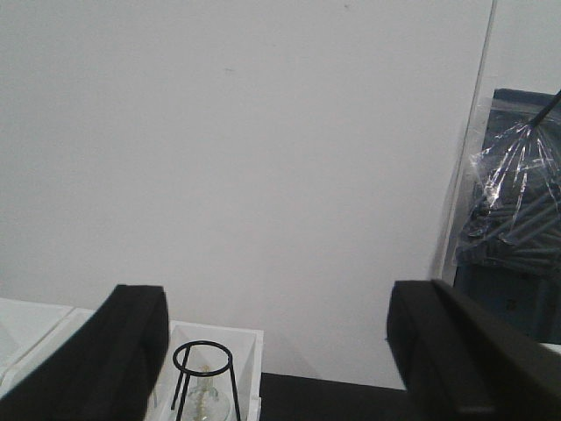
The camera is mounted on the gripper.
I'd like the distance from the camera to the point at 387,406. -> 73.5 cm
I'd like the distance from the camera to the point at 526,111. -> 68.5 cm
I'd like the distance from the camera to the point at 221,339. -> 70.7 cm
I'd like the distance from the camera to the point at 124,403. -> 7.8 cm
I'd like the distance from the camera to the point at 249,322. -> 78.1 cm
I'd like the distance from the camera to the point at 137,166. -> 74.1 cm
